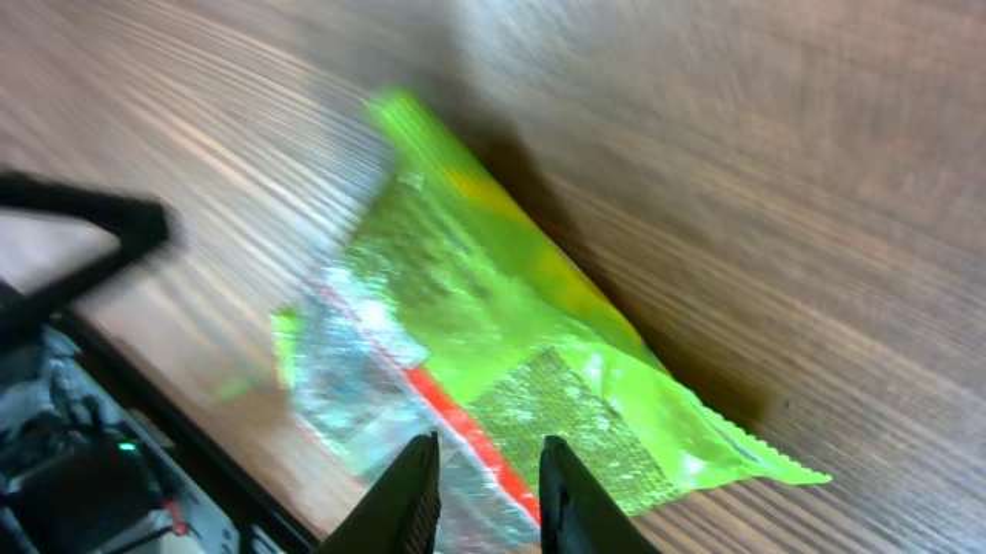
the green snack packet at pixel (532,367) along-axis offset from the jaw tips (centimeters): 4.5
lateral correction for the green snack packet at pixel (532,367): right
